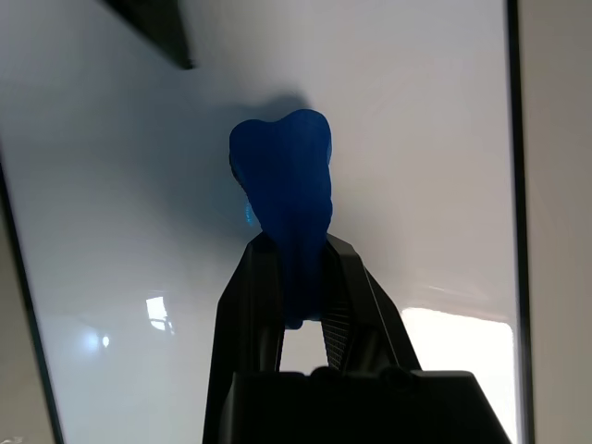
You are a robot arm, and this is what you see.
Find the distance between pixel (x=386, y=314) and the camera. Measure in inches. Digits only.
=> 3.8
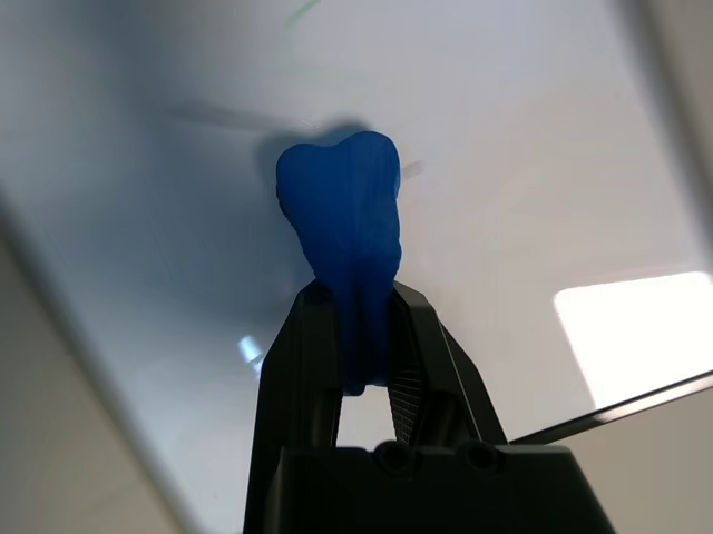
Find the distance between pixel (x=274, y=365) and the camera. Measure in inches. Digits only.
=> 3.6
